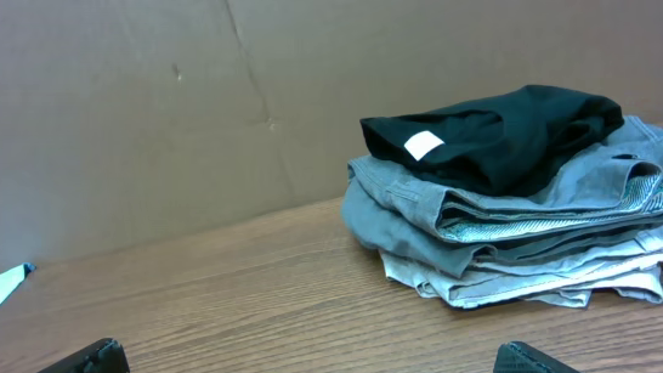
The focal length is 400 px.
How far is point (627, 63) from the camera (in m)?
0.543
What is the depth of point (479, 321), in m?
0.331
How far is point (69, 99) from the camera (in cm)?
57.6
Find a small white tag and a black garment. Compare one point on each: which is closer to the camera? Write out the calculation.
Small white tag: at (425, 140), depth ≈ 42.1 cm
Black garment: at (516, 133), depth ≈ 35.3 cm
Compare the depths: 35.3 < 42.1
Answer: black garment
